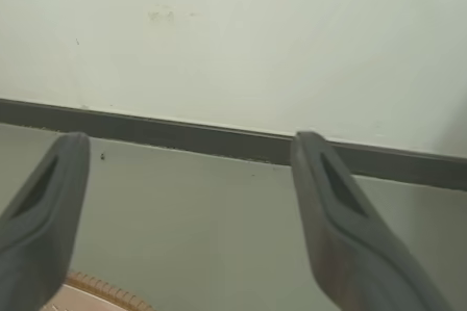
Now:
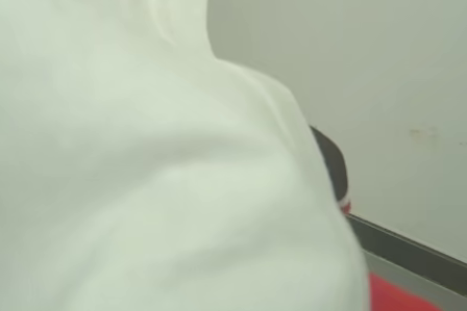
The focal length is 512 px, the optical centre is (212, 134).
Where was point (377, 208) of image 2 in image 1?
[151, 100]
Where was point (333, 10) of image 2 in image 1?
out of view
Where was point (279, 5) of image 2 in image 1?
out of view
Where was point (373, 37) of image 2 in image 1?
out of view
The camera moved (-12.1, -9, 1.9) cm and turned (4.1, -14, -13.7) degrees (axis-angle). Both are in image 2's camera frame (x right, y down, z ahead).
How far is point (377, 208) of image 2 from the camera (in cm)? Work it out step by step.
Match in image 1: (151, 100)
Lens distortion: small
Corrected for the turn = (151, 100) rotated by (-4.1, 14, 13.7) degrees = (281, 138)
Disparity in x = 281 - 377 = -96 px
Pixels from centre = 281 - 212 = 69 px
Depth = (focal length · move right - pixels from centre · move ahead) / disparity = (512 · (-12.1) - 69 · 1.9) / (-96) = (-6195.2 - 131.1) / (-96) = -6326.3 / (-96) = 65.9 cm
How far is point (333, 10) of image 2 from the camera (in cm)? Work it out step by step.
Match in image 1: out of view, so can't triangulate
Estimated depth ≈ 55.3 cm
